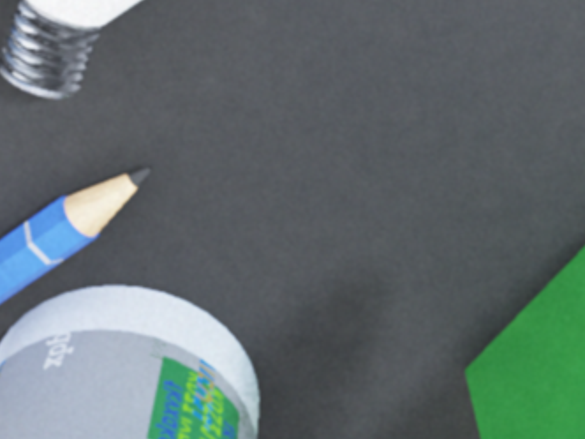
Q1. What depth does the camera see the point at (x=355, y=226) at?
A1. 19.7 centimetres.

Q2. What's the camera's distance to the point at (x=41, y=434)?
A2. Close to 16.6 centimetres.

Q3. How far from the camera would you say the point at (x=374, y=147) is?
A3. Roughly 18.9 centimetres from the viewpoint.

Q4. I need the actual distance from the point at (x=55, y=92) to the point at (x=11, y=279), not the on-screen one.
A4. 4.6 centimetres or so.

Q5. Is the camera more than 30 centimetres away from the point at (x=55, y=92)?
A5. No.

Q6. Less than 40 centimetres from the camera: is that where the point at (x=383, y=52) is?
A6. Yes.

